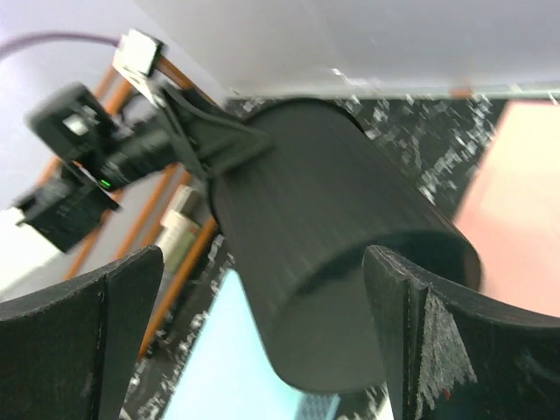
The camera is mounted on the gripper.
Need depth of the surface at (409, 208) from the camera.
260 millimetres.
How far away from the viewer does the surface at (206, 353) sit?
486 millimetres.
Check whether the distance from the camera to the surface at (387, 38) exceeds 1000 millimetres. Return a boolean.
False
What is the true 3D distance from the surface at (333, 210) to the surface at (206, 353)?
331 millimetres.
